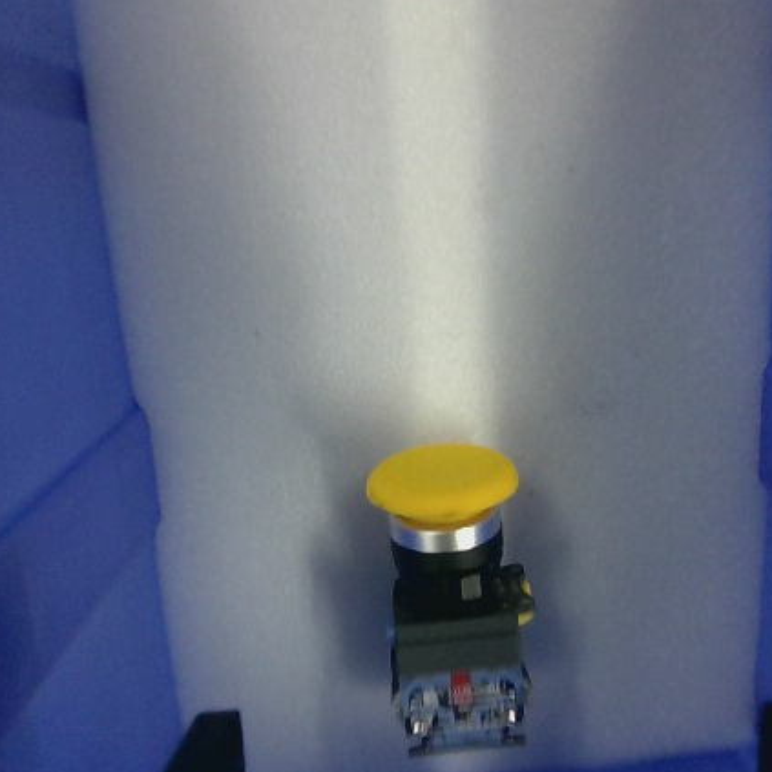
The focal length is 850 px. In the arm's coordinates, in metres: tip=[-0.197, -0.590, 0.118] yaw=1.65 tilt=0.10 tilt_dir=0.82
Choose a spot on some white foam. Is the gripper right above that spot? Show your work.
White foam: at (417, 214)
Going straight down, the gripper lands at: (466, 609)
Error right in the image ≈ -0.009 m
Error up in the image ≈ 0.098 m
Image right, in the arm's axes = (cos(yaw), sin(yaw)) = (cos(1.65), sin(1.65)) = (-0.079, 0.997)
Image up, in the arm's axes = (-sin(yaw), cos(yaw)) = (-0.997, -0.079)
Move = error right · image right + error up · image up = -0.009 · (-0.079, 0.997) + 0.098 · (-0.997, -0.079) = (-0.097, -0.017) m
Goal = tip + move = (-0.197, -0.590) + (-0.097, -0.017) = (-0.294, -0.607) m
Length of the move = √((-0.097)² + (-0.017)²) = 0.098 m
Lined up (within 0.02 m)? 0.098 ≥ 0.02, so no
